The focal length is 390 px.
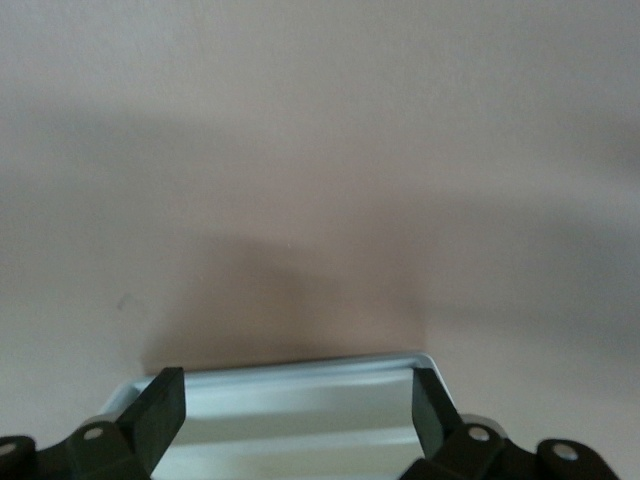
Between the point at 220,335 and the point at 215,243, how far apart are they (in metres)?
0.088

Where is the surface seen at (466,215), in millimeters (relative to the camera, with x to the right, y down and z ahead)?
(114, -23, 307)

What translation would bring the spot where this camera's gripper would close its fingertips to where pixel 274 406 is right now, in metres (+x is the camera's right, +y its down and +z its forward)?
(-0.033, 0.084, 0.183)

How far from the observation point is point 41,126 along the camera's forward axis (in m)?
0.286

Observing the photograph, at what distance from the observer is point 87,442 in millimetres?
100

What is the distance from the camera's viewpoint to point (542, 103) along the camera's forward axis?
27.8 centimetres

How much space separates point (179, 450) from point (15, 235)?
219mm

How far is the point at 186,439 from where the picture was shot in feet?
0.966

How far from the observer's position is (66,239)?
12.47 inches

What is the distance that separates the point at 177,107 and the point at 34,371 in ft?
0.943

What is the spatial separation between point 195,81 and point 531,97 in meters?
0.241

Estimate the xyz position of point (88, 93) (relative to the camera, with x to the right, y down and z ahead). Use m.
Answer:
(-0.170, -0.109, 0.278)

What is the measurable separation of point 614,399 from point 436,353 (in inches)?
7.16

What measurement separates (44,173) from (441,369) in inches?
14.69

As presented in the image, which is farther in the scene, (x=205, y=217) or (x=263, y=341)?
(x=263, y=341)

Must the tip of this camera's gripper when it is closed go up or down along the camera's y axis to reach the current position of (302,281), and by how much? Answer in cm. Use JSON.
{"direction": "up", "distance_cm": 3.1}

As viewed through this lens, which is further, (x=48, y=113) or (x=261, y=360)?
(x=261, y=360)

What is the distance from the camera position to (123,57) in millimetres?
270

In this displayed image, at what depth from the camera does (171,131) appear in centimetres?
28.7

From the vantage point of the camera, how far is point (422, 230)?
31.2 centimetres

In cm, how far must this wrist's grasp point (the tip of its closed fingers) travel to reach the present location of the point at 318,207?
16.8

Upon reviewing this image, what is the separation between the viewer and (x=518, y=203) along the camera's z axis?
11.93 inches

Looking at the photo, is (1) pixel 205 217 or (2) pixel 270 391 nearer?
(1) pixel 205 217

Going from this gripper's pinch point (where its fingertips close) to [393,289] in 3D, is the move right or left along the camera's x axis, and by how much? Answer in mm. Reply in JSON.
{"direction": "right", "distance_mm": 70}

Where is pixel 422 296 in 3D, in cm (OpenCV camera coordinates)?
(8.5, 4.5, 33.2)
